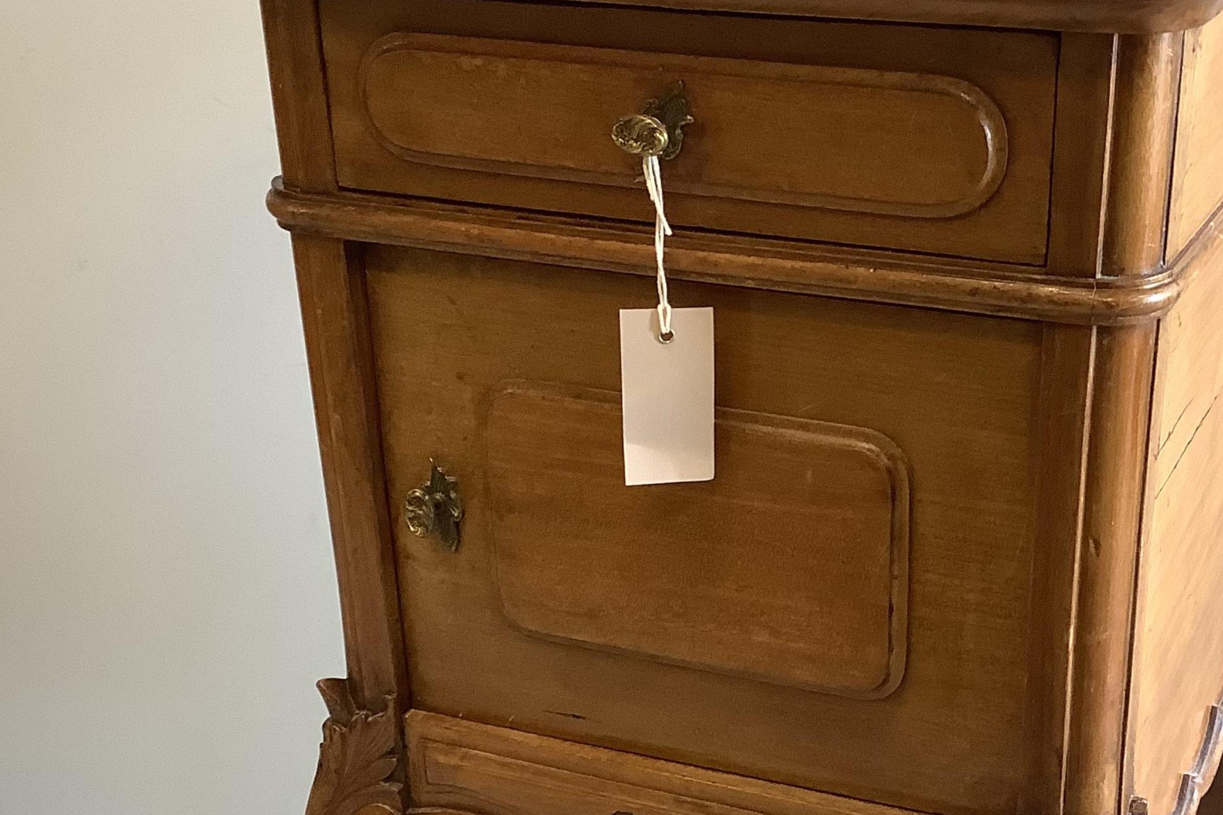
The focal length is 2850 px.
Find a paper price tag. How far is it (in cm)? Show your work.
Position in the image: (667, 398)
Edge pixels: (665, 484), (675, 306)
Size in pixels = sqrt((675 - 665)**2 + (484 - 306)**2) = 178 px
Actual size ~ 7.3 cm
Distance = focal length * actual size / size in pixels = 2850 * 7.3 / 178 = 116.9 cm
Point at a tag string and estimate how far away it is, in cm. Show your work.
Position in the image: (661, 239)
Edge pixels: (652, 154), (667, 343)
Size in pixels = sqrt((667 - 652)**2 + (343 - 154)**2) = 190 px
Actual size ~ 7.5 cm
Distance = focal length * actual size / size in pixels = 2850 * 7.5 / 190 = 112.5 cm
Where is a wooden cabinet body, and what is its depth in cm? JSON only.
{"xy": [847, 535], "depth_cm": 117.2}
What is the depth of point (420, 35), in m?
1.160
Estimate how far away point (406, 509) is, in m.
1.264
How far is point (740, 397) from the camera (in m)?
1.173
